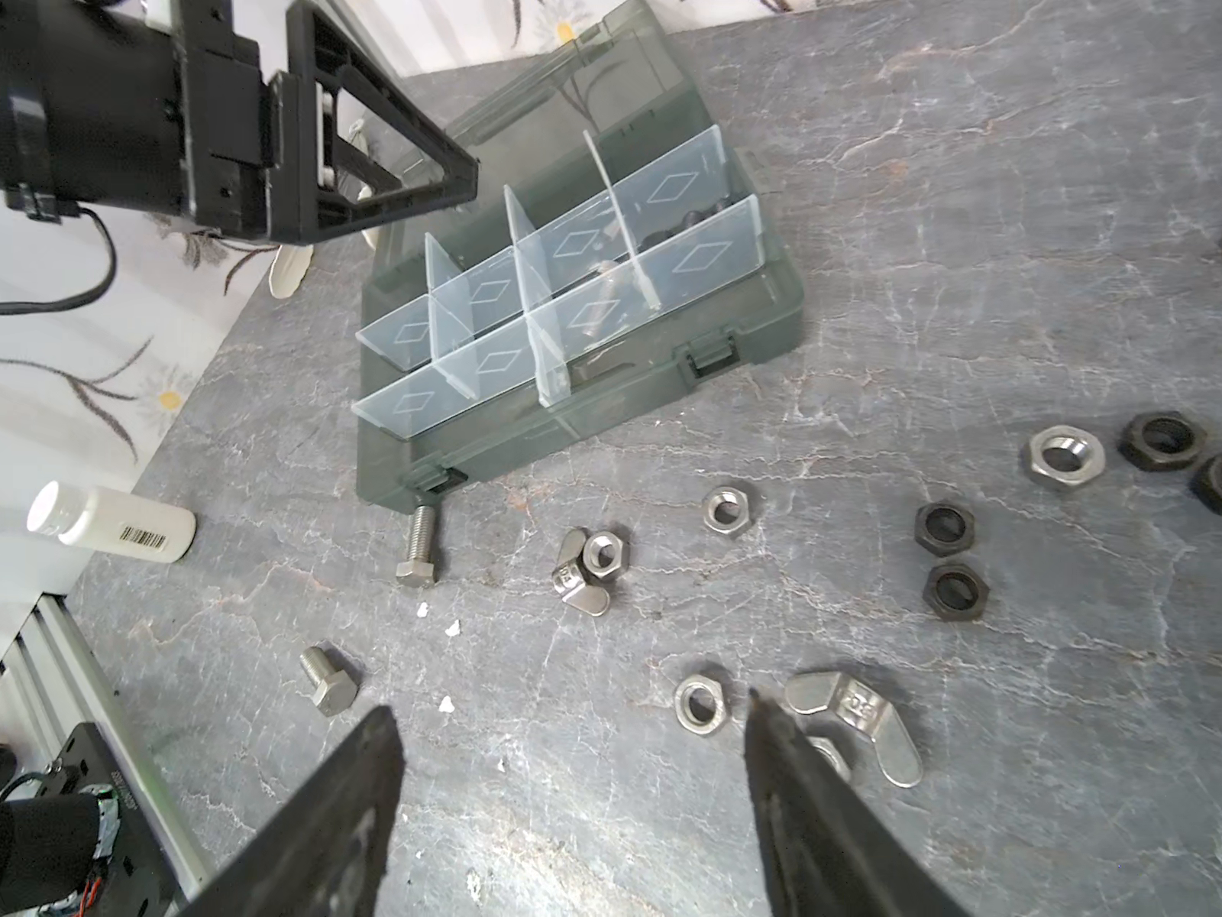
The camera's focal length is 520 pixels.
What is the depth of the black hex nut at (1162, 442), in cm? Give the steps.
Real size ≈ 2.3 cm
Edge pixels: (1162, 412), (1162, 471)
Size in the image = 471 − 412 = 59 px
Depth = focal length × real size / size in the image = 520 × 2.3 / 59 = 20.3 cm
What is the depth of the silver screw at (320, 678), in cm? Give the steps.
Real size ≈ 4.8 cm
Edge pixels: (300, 656), (347, 708)
Size in the image = √((347 − 300)² + (708 − 656)²) = 70 px
Depth = focal length × real size / size in the image = 520 × 4.8 / 70 = 35.7 cm
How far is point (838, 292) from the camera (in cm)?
30.3
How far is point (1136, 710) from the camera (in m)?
0.191
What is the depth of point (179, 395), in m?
0.640
